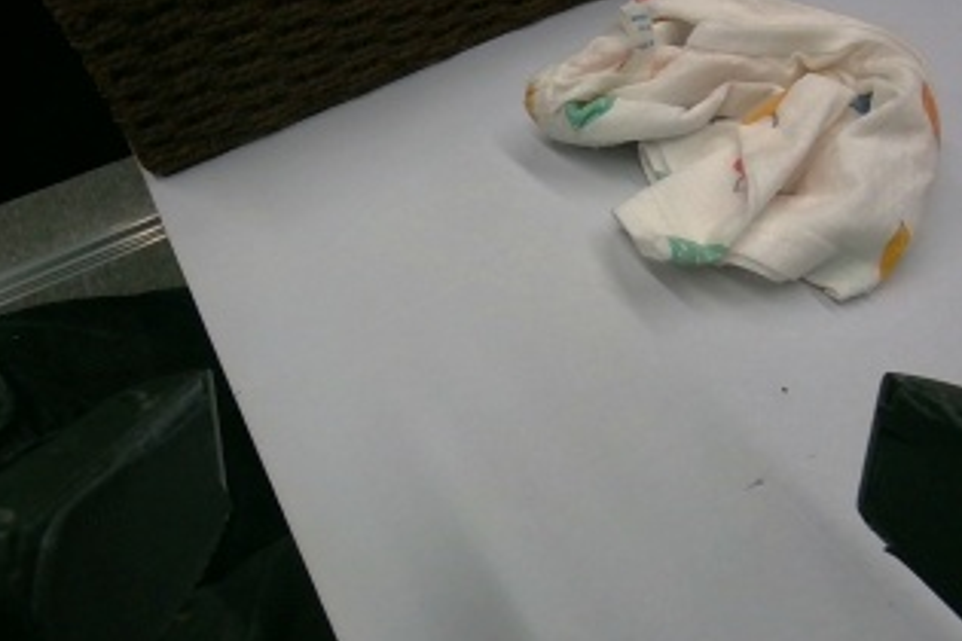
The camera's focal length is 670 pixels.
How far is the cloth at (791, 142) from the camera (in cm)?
24.5
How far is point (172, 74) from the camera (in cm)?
27.9
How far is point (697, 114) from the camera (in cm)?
25.7
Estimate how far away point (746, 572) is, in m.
0.171
